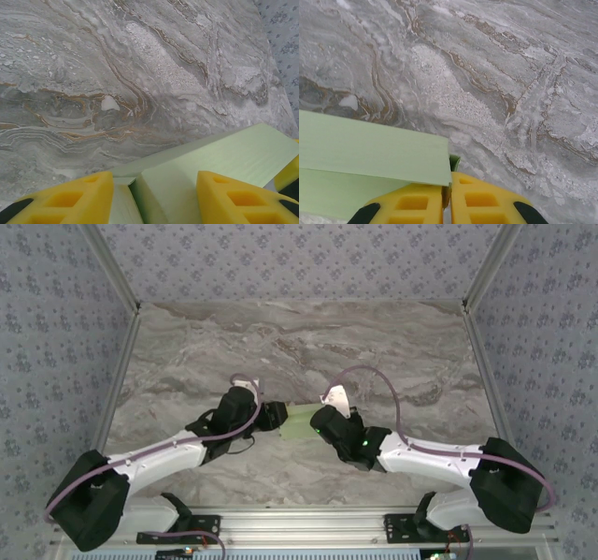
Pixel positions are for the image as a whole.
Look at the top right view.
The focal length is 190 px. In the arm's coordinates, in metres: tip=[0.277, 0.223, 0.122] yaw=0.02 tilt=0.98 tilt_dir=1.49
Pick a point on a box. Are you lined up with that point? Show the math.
Box: pixel (360, 144)
Where the gripper would land if lowered straight down: (446, 182)
Error right in the image ≈ -0.041 m
Error up in the image ≈ 0.015 m
Image right, in the arm's axes = (cos(yaw), sin(yaw)) = (cos(0.02), sin(0.02)) = (1.000, 0.020)
Image up, in the arm's axes = (-sin(yaw), cos(yaw)) = (-0.020, 1.000)
Move = error right × image right + error up × image up = -0.041 × (1.000, 0.020) + 0.015 × (-0.020, 1.000) = (-0.041, 0.014) m
Target = tip + move = (0.277, 0.223) + (-0.041, 0.014) = (0.236, 0.237) m
Distance to move = √((-0.041)² + 0.014²) = 0.043 m
Lined up (within 0.02 m)? 0.043 ≥ 0.02, so no
